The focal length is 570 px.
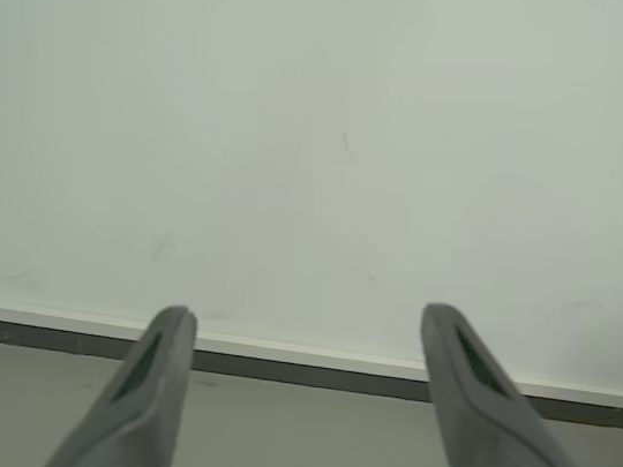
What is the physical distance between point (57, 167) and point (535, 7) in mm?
557

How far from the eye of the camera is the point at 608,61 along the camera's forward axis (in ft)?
2.045

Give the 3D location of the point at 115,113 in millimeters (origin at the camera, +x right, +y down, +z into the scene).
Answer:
(-218, -134, 637)

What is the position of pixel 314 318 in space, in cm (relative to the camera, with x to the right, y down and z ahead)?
(0.5, 11.8, 77.1)

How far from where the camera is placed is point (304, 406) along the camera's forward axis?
0.785m

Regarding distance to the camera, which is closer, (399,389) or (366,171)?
(366,171)

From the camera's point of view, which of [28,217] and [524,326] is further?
[524,326]

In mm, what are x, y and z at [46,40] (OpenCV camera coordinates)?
(-279, -204, 600)

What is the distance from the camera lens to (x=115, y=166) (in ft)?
2.184

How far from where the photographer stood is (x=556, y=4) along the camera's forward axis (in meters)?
0.597

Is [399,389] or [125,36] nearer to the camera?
[125,36]

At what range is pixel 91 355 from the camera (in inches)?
30.96

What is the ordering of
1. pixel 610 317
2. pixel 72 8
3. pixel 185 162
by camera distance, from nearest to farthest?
pixel 72 8 < pixel 185 162 < pixel 610 317

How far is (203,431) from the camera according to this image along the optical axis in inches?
27.94

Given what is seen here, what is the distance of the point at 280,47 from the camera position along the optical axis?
0.611 meters

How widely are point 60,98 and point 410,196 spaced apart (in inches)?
16.39

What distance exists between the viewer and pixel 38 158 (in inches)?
25.92

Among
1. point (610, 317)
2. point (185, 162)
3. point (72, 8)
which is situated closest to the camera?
point (72, 8)

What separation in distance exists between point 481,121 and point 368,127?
0.417 feet

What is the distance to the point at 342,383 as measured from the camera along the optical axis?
819 millimetres

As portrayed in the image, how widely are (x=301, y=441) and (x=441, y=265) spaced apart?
0.295 m

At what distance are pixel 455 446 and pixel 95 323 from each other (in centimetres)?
74.7

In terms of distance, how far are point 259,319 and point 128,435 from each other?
704mm
